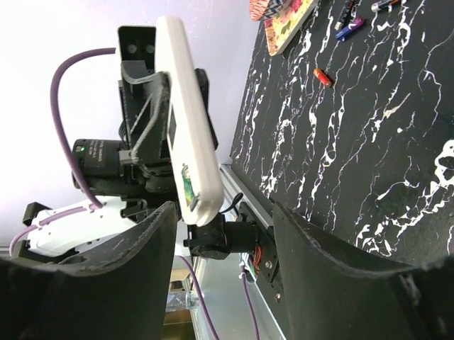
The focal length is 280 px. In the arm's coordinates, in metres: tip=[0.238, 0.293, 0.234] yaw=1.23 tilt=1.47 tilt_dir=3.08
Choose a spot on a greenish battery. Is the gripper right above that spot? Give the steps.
Greenish battery: at (188, 187)
Where the gripper would land: (226, 209)
Error right in the image ≈ -0.005 m
Error up in the image ≈ 0.012 m
Image right, in the arm's axes = (cos(yaw), sin(yaw)) = (cos(1.23), sin(1.23)) = (0.334, 0.942)
Image up, in the arm's axes = (-sin(yaw), cos(yaw)) = (-0.942, 0.334)
Move = error right · image right + error up · image up = -0.005 · (0.334, 0.942) + 0.012 · (-0.942, 0.334) = (-0.013, -0.001) m
Target = tip + move = (0.238, 0.293) + (-0.013, -0.001) = (0.225, 0.292) m
Distance to move = √((-0.013)² + (-0.001)²) = 0.013 m
Lined up (within 0.02 m)? 0.013 < 0.02, so yes
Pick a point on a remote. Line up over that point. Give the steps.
Remote: at (186, 120)
Where the gripper would land: (226, 209)
Error right in the image ≈ 0.011 m (measured in the arm's xy plane; from this camera angle, the point appears left of the landing spot)
Error up in the image ≈ 0.043 m
Image right, in the arm's axes = (cos(yaw), sin(yaw)) = (cos(1.23), sin(1.23)) = (0.334, 0.942)
Image up, in the arm's axes = (-sin(yaw), cos(yaw)) = (-0.942, 0.334)
Move = error right · image right + error up · image up = 0.011 · (0.334, 0.942) + 0.043 · (-0.942, 0.334) = (-0.037, 0.025) m
Target = tip + move = (0.238, 0.293) + (-0.037, 0.025) = (0.201, 0.318) m
Distance to move = √((-0.037)² + 0.025²) = 0.045 m
Lined up before the move (within 0.02 m)? 0.045 ≥ 0.02, so no
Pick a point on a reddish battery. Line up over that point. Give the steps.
Reddish battery: at (323, 77)
Where the gripper would land: (226, 209)
Error right in the image ≈ -0.119 m (measured in the arm's xy plane; from this camera angle, the point appears right of the landing spot)
Error up in the image ≈ 0.251 m
Image right, in the arm's axes = (cos(yaw), sin(yaw)) = (cos(1.23), sin(1.23)) = (0.334, 0.942)
Image up, in the arm's axes = (-sin(yaw), cos(yaw)) = (-0.942, 0.334)
Move = error right · image right + error up · image up = -0.119 · (0.334, 0.942) + 0.251 · (-0.942, 0.334) = (-0.276, -0.028) m
Target = tip + move = (0.238, 0.293) + (-0.276, -0.028) = (-0.038, 0.265) m
Distance to move = √((-0.276)² + (-0.028)²) = 0.277 m
Lined up before the move (within 0.02 m)? 0.277 ≥ 0.02, so no
